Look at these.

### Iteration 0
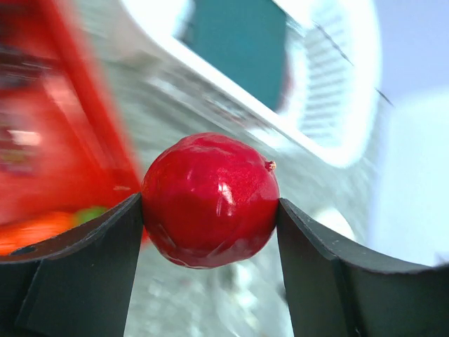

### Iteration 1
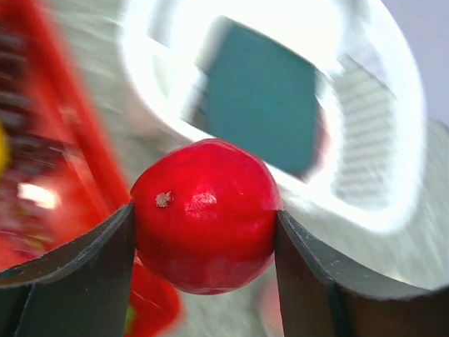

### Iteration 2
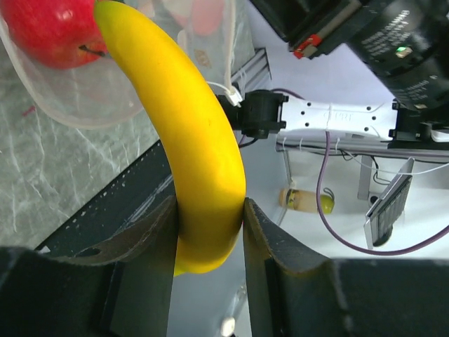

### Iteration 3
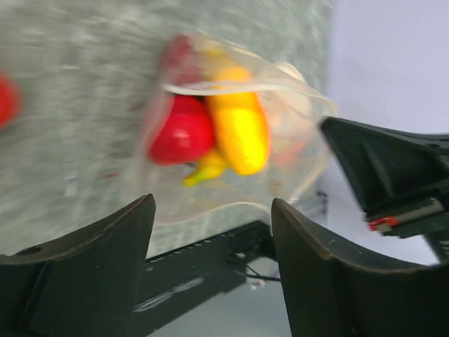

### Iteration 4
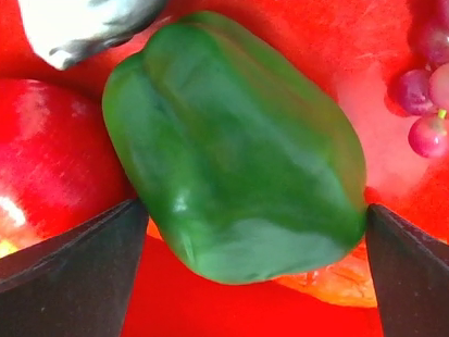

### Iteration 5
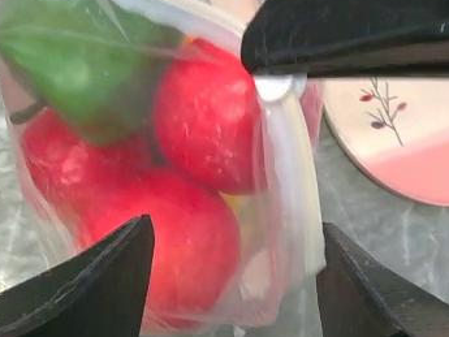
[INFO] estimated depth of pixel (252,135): 7.0 inches.
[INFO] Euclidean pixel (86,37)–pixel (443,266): 13.4 inches.
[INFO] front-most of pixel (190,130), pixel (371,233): Pixel (190,130).
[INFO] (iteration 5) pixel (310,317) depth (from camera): 14.5 inches.
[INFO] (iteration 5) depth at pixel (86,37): 7.9 inches.
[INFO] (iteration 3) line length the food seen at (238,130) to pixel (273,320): 23.4 inches.
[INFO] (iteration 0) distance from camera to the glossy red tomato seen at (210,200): 4.5 inches.
